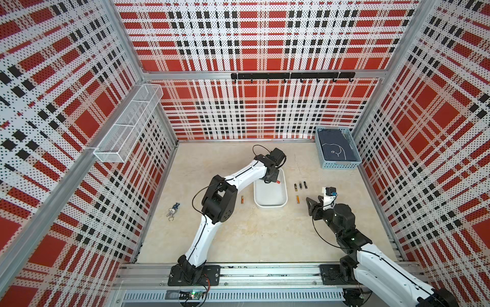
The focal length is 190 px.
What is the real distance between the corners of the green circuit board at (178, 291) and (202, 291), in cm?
10.9
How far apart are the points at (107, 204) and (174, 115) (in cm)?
60.7
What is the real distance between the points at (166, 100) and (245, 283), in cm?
98.7
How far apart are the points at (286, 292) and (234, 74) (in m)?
0.955
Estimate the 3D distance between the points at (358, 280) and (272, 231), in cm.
36.4
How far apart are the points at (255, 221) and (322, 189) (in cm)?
35.4
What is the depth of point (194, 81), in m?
0.958
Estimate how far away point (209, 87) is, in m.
0.988
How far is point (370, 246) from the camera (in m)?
0.585
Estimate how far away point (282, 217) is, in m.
0.913
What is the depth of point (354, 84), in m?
0.977
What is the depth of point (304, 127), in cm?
122.9
